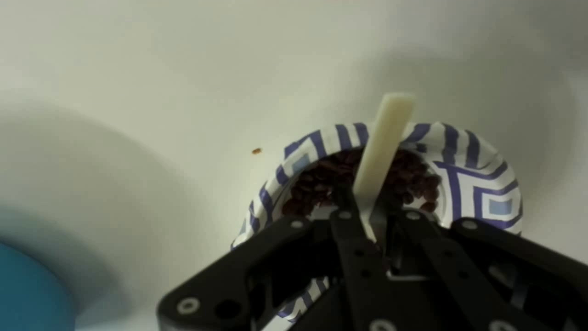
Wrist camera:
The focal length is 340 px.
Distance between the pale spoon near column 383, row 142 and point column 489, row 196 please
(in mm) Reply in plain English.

Measured point to point, the pale spoon near column 383, row 142 and point column 489, row 196 are 70 millimeters apart.

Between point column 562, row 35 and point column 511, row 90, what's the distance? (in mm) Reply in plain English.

The Euclidean distance from point column 562, row 35 to point column 511, row 90 measures 30 millimeters.

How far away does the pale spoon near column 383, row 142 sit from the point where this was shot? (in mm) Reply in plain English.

Seen from the camera, the pale spoon near column 383, row 142 lies at a depth of 140 millimeters.

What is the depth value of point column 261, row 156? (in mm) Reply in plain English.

Along the camera's viewing axis, point column 261, row 156 is 188 millimeters out.

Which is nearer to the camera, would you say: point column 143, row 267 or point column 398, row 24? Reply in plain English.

Out of point column 143, row 267 and point column 398, row 24, closest to the camera is point column 398, row 24.

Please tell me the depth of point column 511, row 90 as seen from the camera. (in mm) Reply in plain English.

The z-distance from the camera to point column 511, row 90 is 168 millimeters.

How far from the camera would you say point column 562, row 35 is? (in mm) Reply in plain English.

The range from the camera to point column 562, row 35 is 153 millimeters.

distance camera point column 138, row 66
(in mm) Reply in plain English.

Looking through the camera, point column 138, row 66 is about 161 millimeters away.

